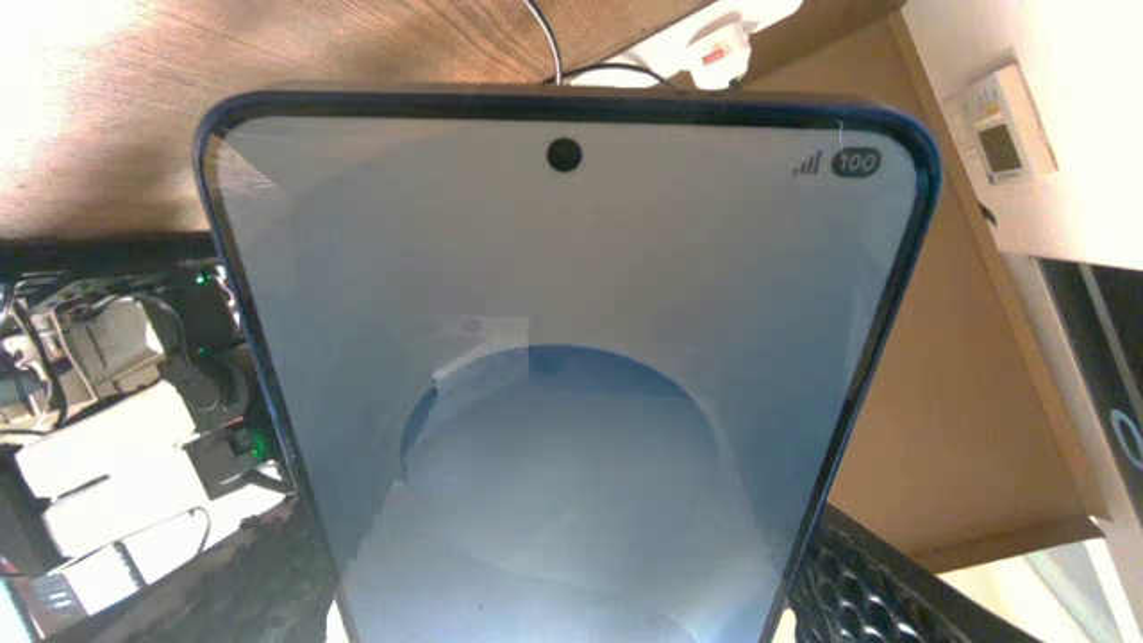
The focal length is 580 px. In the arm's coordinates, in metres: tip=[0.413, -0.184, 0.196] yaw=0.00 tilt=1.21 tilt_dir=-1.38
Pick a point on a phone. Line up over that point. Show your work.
Phone: at (568, 277)
Going straight down, the gripper lands at: (567, 527)
Gap right in the image ≈ 0.018 m
Gap up in the image ≈ 0.023 m
Image right, in the arm's axes = (cos(yaw), sin(yaw)) = (cos(0.00), sin(0.00)) = (1.000, 0.000)
Image up, in the arm's axes = (-sin(yaw), cos(yaw)) = (0.000, 1.000)
Move = gap right * image right + gap up * image up = 0.018 * (1.000, 0.000) + 0.023 * (0.000, 1.000) = (0.018, 0.023) m
New position = tip + move = (0.413, -0.184) + (0.018, 0.023) = (0.431, -0.161) m
Length of the move = sqrt(0.018^2 + 0.023^2) = 0.029 m
Lined up before the move (within 0.02 m)? 0.029 >= 0.02, so no
